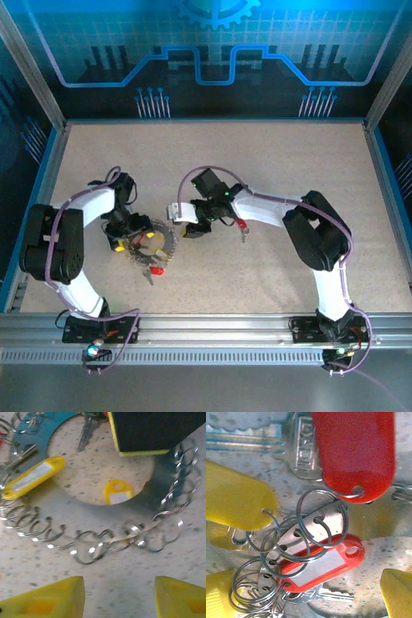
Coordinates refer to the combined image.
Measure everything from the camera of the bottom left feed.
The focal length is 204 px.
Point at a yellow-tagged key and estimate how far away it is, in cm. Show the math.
Position in the image: (34, 477)
Edge pixels: (2, 497), (63, 458)
Size in pixels = √((63 − 2)² + (497 − 458)²) = 72 px
Physical size ≈ 5.0 cm
Depth = focal length × physical size ÷ size in pixels = 204 × 5.0 ÷ 72 = 14.2 cm
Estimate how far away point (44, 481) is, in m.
0.154
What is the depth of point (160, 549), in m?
0.151
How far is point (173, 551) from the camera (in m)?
0.152
